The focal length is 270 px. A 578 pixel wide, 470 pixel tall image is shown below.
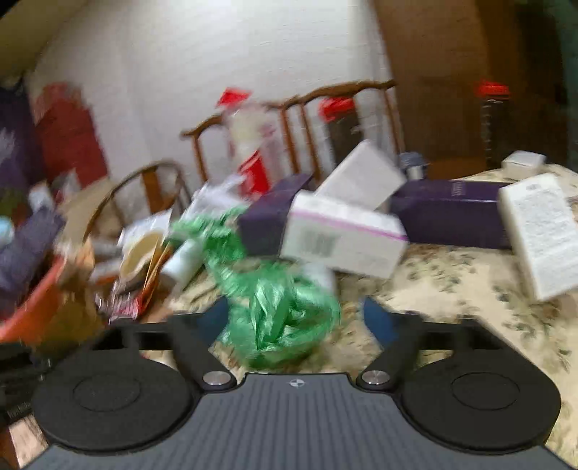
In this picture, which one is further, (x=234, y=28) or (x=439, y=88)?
(x=234, y=28)

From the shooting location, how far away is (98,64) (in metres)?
1.119

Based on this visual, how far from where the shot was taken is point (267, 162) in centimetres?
48.2

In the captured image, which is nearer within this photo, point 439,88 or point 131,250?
point 131,250

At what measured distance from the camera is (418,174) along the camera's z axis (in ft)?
1.216

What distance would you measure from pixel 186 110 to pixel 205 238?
1.261 meters

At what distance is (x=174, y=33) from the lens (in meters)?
1.055

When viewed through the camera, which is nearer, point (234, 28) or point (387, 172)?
point (387, 172)

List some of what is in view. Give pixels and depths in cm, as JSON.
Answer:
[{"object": "green plastic bag", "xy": [285, 314], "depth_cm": 16.1}, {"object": "long purple box", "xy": [451, 213], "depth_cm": 25.2}, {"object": "white barcoded box", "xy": [343, 238], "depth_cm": 24.1}]

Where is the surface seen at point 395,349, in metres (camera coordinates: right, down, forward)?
(0.028, 0.033, 0.068)

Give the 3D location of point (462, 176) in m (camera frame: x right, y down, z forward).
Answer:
(0.318, -0.107, 0.446)

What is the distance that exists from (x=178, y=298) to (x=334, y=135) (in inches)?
14.34

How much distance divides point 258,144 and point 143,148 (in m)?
1.338

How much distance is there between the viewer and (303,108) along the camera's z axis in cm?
109.0

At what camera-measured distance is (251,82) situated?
3.950ft

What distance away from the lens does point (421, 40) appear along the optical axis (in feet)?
2.554

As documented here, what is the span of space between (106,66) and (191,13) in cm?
67.4

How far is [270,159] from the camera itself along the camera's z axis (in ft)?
1.594
